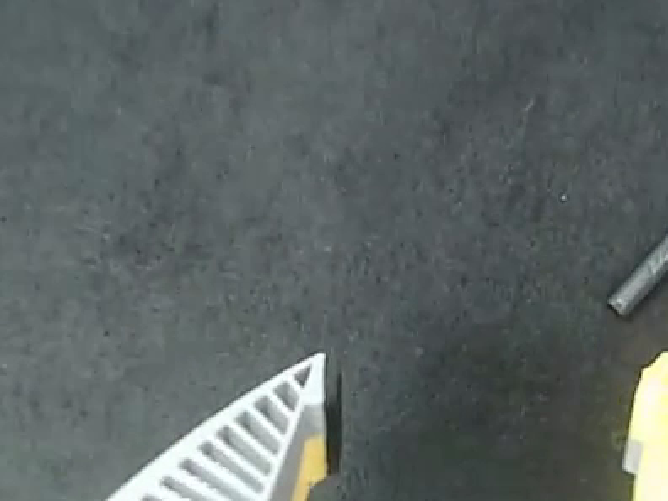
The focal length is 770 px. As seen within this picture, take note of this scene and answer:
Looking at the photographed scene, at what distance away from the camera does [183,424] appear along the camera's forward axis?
157 mm

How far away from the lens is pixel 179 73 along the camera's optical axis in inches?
6.29

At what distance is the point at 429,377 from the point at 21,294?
0.086 metres

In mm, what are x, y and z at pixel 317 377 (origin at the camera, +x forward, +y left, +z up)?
(121, 3, -20)

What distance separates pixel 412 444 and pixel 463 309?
0.094ft

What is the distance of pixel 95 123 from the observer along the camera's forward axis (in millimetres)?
162

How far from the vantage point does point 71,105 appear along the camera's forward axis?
163mm

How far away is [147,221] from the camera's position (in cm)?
16.0

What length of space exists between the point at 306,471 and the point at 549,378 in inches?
2.33

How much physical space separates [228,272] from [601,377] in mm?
77

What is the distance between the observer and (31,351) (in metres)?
0.163

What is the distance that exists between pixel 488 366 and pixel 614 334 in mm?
25

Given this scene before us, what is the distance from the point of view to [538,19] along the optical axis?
15.0cm

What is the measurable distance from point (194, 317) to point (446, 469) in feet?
0.193

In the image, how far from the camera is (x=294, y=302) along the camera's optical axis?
0.508 feet

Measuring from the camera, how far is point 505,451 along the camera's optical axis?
0.148 metres

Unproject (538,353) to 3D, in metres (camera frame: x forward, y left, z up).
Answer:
(0.148, -0.040, -0.020)

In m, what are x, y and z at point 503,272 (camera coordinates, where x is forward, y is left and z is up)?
(0.150, -0.033, -0.004)
